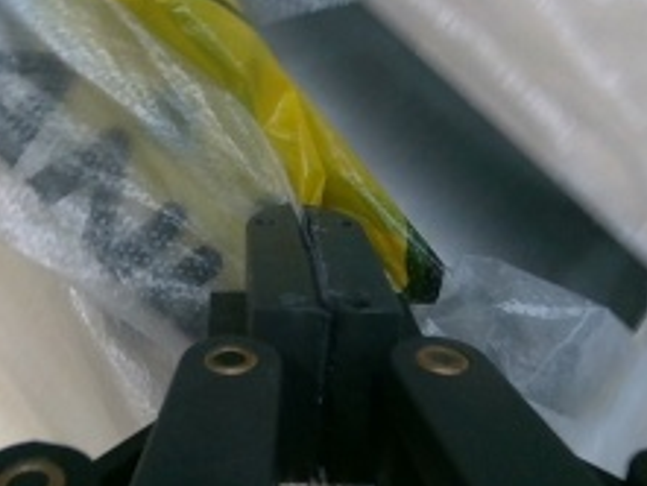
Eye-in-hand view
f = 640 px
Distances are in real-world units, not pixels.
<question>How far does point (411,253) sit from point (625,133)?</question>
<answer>around 10.6 centimetres</answer>
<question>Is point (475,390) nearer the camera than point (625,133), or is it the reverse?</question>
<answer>point (475,390)</answer>
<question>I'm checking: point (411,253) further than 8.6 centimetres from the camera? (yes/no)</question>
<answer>yes</answer>
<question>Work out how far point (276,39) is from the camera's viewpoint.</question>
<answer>around 18.5 centimetres</answer>
